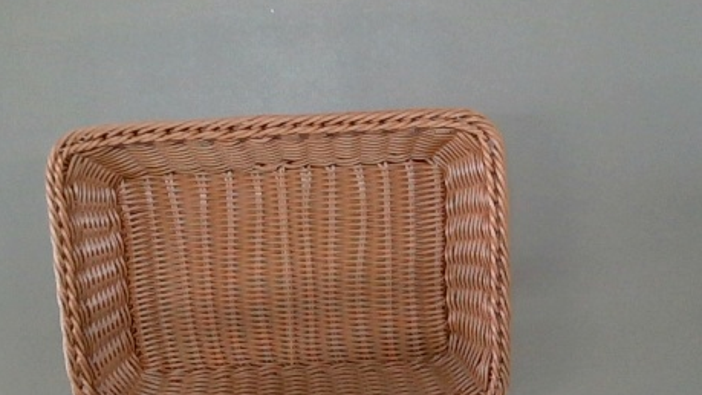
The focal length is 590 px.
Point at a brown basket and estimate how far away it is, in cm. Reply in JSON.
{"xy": [269, 274], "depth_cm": 50.7}
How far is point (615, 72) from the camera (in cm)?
49.3
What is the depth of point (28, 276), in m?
0.509
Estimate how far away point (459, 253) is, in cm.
49.1
